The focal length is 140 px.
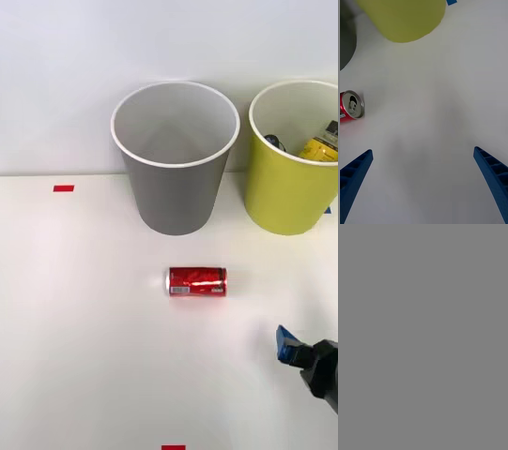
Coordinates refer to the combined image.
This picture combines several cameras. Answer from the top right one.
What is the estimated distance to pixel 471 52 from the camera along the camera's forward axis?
0.782ft

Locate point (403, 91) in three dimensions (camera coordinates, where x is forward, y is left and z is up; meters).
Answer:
(0.252, 0.037, 0.038)

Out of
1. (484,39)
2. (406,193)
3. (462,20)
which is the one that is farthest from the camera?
(462,20)

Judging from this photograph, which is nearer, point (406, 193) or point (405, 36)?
point (406, 193)

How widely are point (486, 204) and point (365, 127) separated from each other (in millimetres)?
219

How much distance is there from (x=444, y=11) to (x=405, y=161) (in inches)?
11.98

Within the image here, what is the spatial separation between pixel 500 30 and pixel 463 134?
0.194 m

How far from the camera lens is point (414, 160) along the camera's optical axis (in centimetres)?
20.8

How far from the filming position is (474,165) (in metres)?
0.183

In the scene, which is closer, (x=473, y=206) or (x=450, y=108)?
(x=473, y=206)

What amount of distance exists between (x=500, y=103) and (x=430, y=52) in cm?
15.8

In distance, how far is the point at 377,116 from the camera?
0.251 metres

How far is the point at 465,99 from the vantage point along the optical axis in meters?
0.215

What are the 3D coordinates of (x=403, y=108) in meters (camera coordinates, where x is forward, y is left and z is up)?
(0.241, 0.035, 0.006)

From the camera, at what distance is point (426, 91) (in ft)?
0.785

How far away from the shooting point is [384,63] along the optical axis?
0.287 m

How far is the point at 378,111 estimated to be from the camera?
254 millimetres
